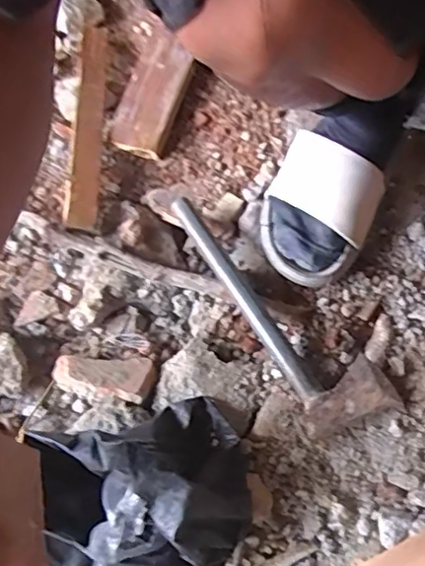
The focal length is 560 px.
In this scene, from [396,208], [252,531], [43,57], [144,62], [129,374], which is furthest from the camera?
[144,62]

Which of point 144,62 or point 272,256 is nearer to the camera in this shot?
point 272,256

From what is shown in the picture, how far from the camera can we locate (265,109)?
2.190ft

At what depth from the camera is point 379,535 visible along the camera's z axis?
0.442m

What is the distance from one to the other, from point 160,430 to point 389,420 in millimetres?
205

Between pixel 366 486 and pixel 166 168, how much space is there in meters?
0.404

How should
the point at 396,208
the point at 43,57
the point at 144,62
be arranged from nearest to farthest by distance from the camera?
the point at 43,57 → the point at 396,208 → the point at 144,62

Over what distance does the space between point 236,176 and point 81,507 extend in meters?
0.372

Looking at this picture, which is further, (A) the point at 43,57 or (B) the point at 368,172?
(B) the point at 368,172

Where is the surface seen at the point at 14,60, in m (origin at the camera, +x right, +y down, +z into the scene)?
(-0.100, -0.115, 0.342)

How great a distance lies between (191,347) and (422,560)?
284 millimetres

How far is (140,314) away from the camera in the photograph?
583 mm

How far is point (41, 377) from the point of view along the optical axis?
0.559 metres

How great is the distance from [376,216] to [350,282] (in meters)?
0.086

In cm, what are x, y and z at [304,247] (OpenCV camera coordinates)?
(9.2, -3.3, 55.4)

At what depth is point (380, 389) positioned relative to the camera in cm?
48.5

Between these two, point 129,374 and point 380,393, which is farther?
point 129,374

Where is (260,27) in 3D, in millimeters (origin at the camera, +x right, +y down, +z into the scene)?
(24, -111, 265)

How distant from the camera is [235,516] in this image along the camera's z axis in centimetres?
45.3

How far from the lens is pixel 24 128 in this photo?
34.8 cm

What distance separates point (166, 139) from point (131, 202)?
8.6cm

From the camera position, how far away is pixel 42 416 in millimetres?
537

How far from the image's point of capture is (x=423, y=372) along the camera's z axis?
50.2cm
